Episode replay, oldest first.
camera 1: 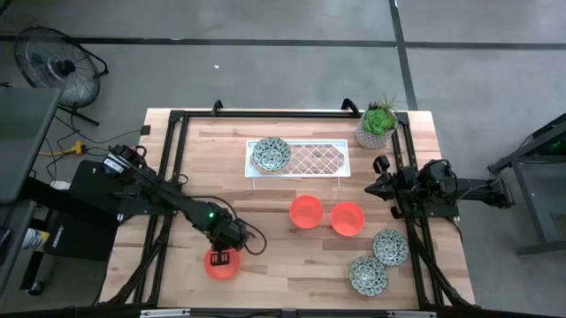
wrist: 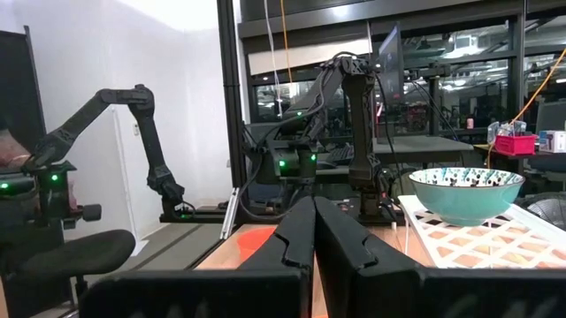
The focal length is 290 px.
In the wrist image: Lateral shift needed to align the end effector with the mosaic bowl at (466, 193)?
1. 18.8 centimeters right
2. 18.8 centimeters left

1

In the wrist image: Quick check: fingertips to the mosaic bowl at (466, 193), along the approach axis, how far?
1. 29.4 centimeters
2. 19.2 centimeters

2

